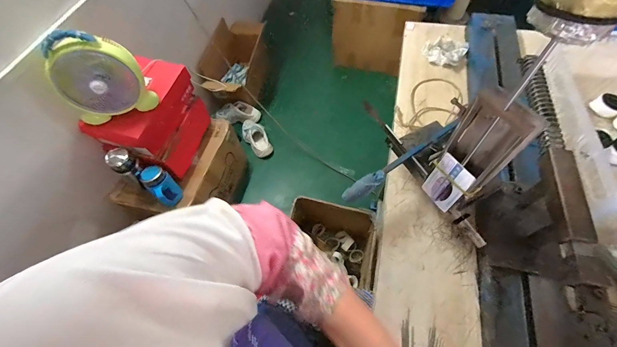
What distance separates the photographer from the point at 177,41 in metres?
1.183

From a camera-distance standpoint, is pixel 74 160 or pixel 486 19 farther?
pixel 74 160

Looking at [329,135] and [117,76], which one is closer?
[117,76]

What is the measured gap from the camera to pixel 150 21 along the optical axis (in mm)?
1033

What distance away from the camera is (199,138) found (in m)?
1.122

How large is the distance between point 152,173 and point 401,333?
853mm

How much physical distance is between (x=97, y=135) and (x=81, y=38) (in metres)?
0.297

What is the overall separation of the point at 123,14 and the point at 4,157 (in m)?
0.568

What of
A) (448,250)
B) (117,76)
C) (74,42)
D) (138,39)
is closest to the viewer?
(448,250)

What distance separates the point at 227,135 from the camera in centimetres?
115.4

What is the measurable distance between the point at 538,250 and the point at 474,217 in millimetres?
108

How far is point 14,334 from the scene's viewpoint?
126 millimetres

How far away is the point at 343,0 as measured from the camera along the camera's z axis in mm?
1381

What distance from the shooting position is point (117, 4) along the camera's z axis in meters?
0.900

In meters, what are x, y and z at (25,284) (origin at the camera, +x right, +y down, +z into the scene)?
(-0.140, 0.055, 0.138)

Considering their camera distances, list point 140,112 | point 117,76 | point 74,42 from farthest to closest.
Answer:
point 140,112 > point 117,76 > point 74,42

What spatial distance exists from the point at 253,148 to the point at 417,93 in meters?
0.924

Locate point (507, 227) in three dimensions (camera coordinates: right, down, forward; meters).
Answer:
(0.324, 0.088, 0.452)

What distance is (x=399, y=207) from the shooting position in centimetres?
52.7

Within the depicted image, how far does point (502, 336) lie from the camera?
399mm

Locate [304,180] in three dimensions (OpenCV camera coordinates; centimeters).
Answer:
(-2.1, 3.4, 137.0)

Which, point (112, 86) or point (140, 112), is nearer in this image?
point (112, 86)

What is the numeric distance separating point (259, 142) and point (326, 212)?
0.506 m
